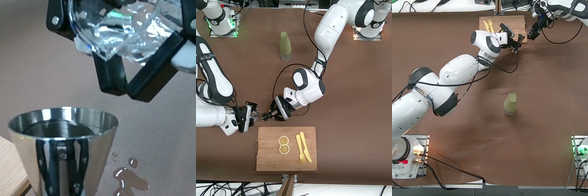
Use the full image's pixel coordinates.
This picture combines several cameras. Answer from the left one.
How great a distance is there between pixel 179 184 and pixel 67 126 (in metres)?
0.19

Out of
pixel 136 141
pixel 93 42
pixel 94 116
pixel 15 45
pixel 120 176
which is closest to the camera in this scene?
pixel 94 116

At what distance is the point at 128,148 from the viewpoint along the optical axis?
0.30 meters

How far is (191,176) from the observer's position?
0.30 m

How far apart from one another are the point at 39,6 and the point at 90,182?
496mm

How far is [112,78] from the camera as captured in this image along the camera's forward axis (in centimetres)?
18.0

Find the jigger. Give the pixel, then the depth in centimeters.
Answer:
(62, 151), 9.7 centimeters

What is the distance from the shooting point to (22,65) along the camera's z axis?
378 mm

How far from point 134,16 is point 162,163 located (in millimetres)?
185

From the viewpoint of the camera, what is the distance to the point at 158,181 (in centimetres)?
27.8

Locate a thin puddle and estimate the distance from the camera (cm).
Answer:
(123, 184), 26.5 cm

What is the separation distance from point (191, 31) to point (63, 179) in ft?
0.33

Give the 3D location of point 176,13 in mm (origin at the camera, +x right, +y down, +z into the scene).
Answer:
(42, -45, 156)

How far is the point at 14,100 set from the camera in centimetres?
31.9

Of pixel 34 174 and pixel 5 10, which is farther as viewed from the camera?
pixel 5 10

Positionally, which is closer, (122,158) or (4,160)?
(4,160)

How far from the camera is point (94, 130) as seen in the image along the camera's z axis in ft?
0.43

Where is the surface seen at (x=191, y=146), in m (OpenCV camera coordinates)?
(0.110, 0.058, 0.335)

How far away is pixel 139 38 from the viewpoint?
0.531 feet
